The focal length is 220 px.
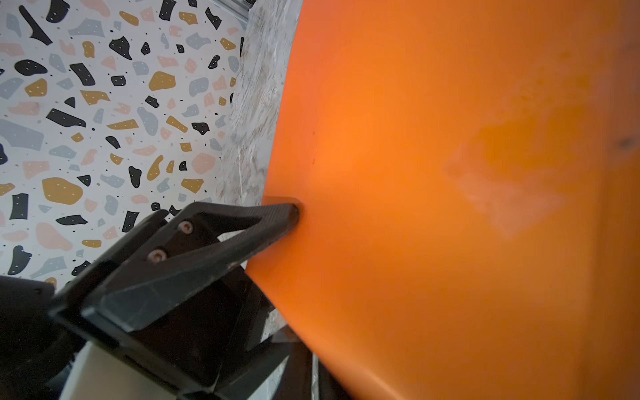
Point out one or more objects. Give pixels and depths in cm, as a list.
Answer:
- wrapping paper [432, 173]: 5.4 cm

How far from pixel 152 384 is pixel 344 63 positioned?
0.550 ft

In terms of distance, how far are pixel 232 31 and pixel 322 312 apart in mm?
761

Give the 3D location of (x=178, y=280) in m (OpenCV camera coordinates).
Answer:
(-0.053, 0.030, 0.087)

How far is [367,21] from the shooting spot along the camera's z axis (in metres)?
0.08

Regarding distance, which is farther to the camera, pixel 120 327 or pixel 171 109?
pixel 171 109

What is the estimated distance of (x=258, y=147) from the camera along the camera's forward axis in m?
0.38

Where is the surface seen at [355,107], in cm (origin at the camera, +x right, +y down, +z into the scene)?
(1.4, -3.1, 8.1)

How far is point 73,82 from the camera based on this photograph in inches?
19.09

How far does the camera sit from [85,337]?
9.6 centimetres

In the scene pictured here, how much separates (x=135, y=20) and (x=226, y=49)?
20.1 cm

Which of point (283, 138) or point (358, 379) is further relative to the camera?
point (283, 138)

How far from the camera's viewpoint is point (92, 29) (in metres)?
0.48

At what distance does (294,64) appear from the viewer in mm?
126

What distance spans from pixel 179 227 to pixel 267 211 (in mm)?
48

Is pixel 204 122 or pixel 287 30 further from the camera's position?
pixel 204 122

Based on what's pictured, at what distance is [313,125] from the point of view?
103 mm

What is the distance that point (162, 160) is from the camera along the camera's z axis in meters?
0.59
